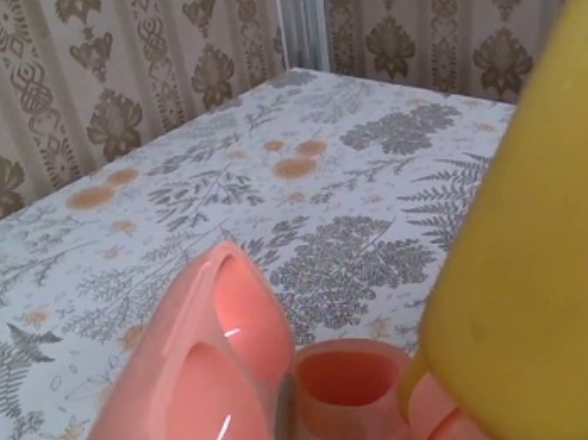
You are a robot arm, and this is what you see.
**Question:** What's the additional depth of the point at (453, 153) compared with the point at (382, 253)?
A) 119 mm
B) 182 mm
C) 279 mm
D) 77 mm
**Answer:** A)

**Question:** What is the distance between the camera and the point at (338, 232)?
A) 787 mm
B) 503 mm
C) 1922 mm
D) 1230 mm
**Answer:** B)

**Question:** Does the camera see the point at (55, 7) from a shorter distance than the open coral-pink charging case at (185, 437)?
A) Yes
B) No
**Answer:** B)

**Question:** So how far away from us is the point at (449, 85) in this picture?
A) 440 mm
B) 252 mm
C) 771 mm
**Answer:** C)

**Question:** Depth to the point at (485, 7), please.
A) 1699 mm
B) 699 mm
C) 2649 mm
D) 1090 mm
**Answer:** B)

